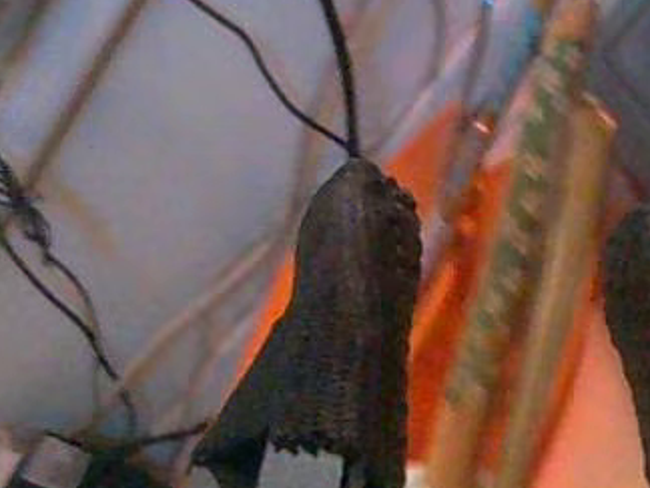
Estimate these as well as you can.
**Question:** Distance of point (x=77, y=107) from the lens? Report lengths in inches.
**Answer:** 19.5

**Question:** How far from the camera would you say point (x=496, y=274) is? Report lengths in inches.
**Answer:** 5.4

**Question:** What's the range from the camera to point (x=213, y=237)? Report lengths in inches.
**Answer:** 20.8

**Question:** How far is point (x=33, y=424) from where the picture was taken? Report lengths in inches.
**Answer:** 25.0

**Question:** hey which is further back, point (x=7, y=426) or point (x=354, y=420)
**Answer:** point (x=7, y=426)

**Question:** Give the depth of point (x=115, y=65) relative to the camera. Report lengths in inches.
**Answer:** 18.8

